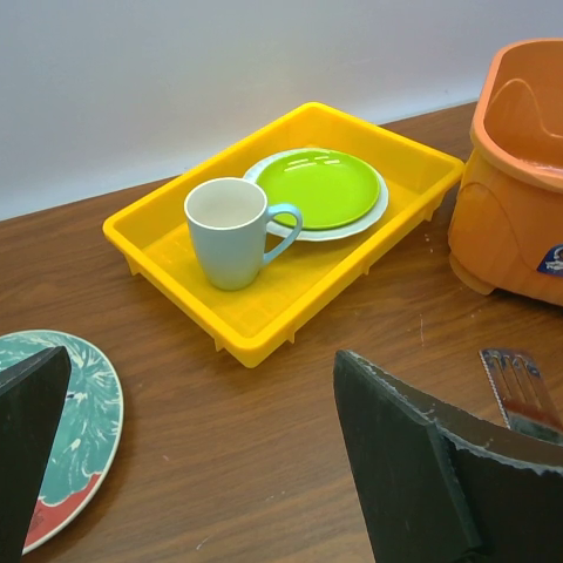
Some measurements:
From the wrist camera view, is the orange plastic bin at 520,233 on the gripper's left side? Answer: no
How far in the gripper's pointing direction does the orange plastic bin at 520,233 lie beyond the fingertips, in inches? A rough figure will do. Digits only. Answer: 9
